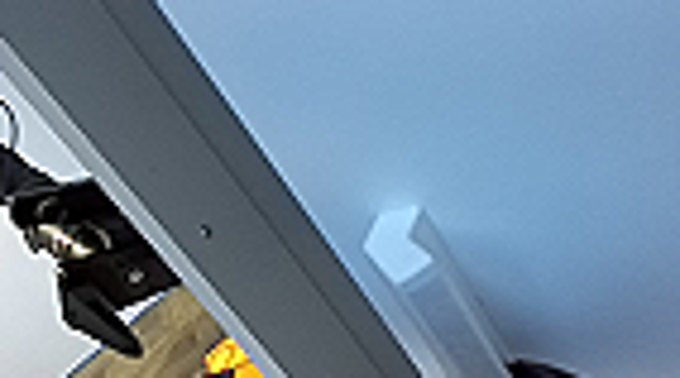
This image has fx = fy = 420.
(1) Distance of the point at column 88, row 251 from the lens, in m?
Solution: Depth: 0.304 m.
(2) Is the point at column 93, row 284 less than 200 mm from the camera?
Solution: no
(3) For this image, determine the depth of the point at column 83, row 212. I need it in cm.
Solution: Around 31.3 cm.
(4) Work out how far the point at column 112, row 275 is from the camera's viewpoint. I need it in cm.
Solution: 30.2 cm from the camera.
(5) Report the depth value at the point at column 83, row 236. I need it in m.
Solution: The point at column 83, row 236 sits about 0.307 m away.
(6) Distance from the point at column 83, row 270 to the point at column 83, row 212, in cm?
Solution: Just about 4.8 cm.
